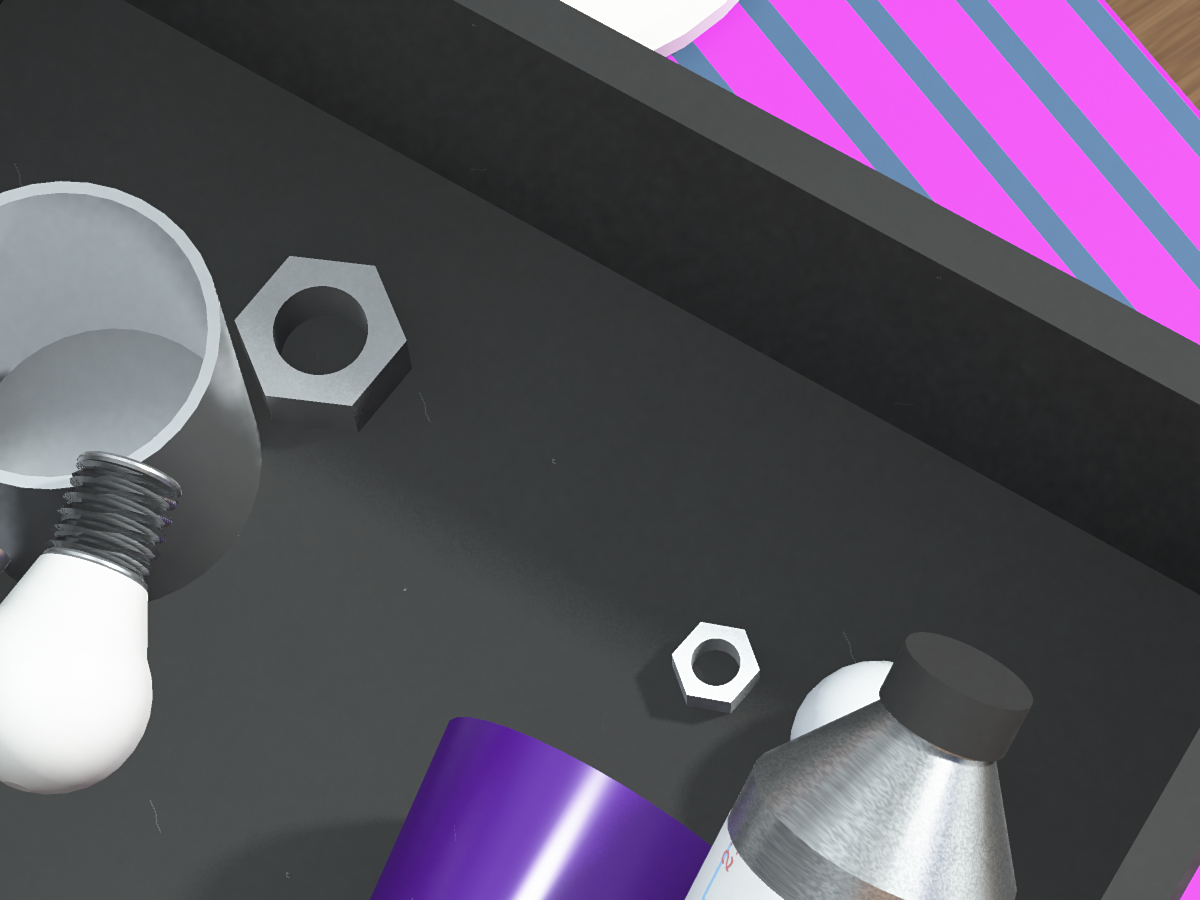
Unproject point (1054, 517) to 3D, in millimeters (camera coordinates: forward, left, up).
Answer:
(1015, -116, -17)

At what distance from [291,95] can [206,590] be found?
13.9cm

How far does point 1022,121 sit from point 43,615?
31.5 centimetres

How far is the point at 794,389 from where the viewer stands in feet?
3.373

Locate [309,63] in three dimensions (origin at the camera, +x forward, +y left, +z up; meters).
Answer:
(1.032, 0.075, 0.100)

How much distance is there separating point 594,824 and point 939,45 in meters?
0.269

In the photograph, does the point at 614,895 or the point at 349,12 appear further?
the point at 349,12

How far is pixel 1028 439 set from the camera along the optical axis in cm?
97.9

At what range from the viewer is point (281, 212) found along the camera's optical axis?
104.8 cm

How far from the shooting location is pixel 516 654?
1.006 metres

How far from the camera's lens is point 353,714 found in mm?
1002

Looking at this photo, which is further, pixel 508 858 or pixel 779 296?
pixel 779 296

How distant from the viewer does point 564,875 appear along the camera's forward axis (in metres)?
0.896

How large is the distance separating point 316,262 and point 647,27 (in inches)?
4.29

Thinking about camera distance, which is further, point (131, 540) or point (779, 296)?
point (779, 296)

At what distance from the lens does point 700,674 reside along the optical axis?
3.291ft

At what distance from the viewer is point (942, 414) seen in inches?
39.25
